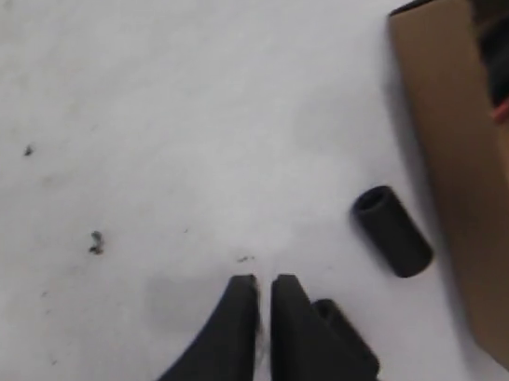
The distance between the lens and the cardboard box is 17.5 cm.
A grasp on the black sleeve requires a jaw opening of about 1.9 cm.
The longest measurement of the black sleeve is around 3.9 cm.
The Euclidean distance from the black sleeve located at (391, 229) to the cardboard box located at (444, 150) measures 3.6 cm.
